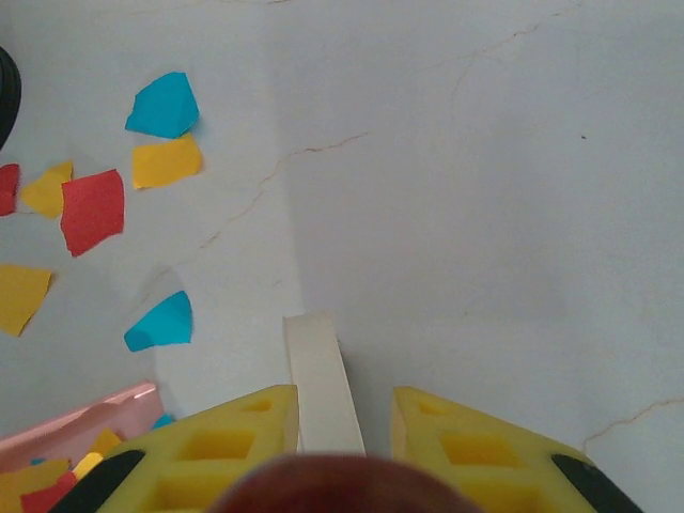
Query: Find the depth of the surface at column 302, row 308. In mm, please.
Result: approx. 274 mm
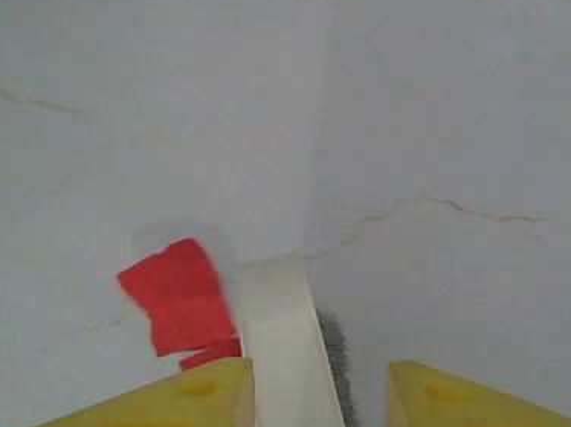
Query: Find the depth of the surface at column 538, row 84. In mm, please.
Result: approx. 311 mm
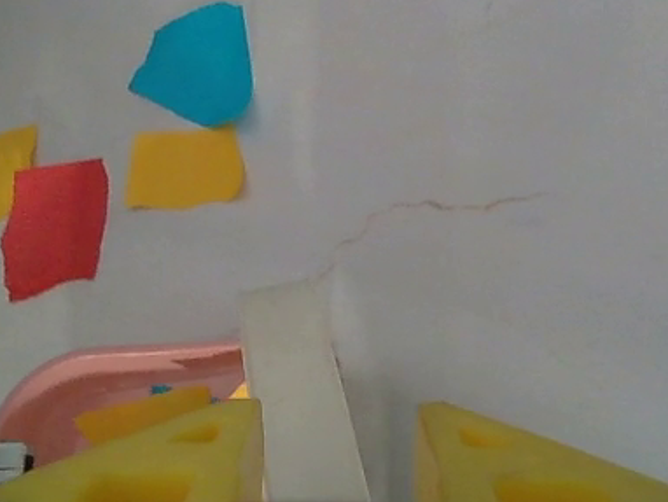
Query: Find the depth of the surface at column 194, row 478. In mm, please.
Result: approx. 73 mm
